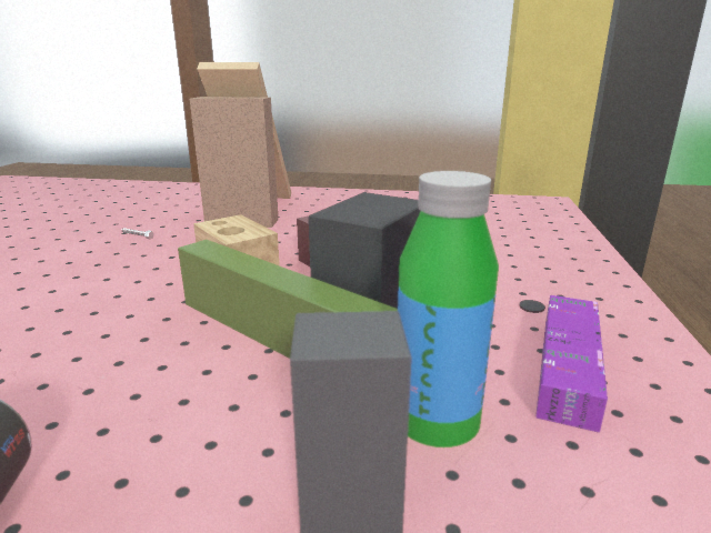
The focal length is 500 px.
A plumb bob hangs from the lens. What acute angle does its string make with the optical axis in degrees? 68
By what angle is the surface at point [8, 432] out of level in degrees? 70
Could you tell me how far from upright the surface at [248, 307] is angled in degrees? 0
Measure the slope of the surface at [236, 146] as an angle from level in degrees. 90
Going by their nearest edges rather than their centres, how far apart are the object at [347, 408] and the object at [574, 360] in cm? 9
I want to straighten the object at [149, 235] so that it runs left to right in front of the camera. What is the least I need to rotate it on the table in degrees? 24
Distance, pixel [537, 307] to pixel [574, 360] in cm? 11
